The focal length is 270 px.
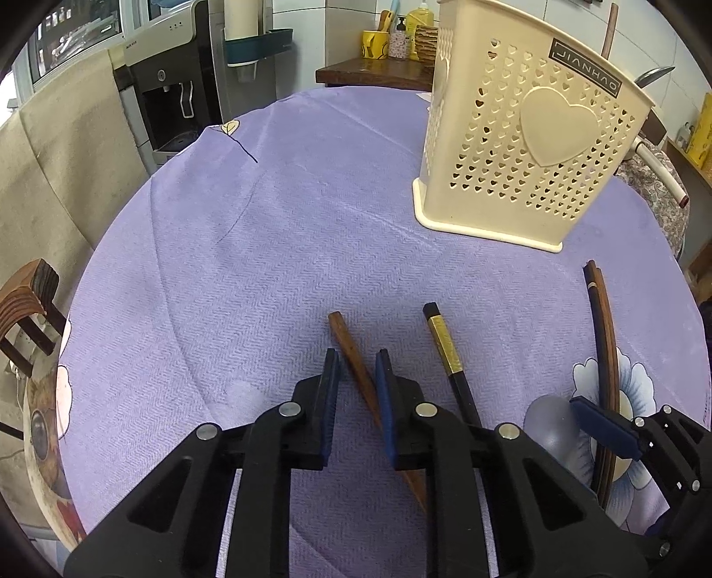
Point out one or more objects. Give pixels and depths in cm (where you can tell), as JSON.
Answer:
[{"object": "gold band", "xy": [444, 347]}, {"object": "round tabletop", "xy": [267, 244], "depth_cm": 16.8}, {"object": "single brown chopstick", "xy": [347, 343], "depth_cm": 13.1}]

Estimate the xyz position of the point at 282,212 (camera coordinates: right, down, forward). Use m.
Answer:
(-0.052, -0.053, 0.184)

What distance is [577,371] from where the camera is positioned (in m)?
0.12

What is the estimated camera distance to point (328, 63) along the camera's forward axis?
1.803 ft

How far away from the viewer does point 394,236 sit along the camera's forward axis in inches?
6.93

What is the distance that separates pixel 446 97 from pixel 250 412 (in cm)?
18.4

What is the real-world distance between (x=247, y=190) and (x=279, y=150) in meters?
0.06

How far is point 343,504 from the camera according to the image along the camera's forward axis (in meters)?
0.09

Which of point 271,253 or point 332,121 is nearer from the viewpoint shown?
point 271,253

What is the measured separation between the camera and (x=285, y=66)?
569 millimetres

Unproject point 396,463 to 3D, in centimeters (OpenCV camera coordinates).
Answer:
(1.2, 5.1, 6.6)

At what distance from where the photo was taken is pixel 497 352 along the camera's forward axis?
0.437 ft

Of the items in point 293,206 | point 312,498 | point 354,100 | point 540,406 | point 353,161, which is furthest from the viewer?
point 354,100

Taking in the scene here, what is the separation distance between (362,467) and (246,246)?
14.4cm

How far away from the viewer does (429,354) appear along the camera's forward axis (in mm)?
132

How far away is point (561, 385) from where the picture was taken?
0.12 m

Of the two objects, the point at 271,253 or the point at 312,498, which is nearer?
the point at 312,498

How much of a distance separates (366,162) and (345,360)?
6.91 inches
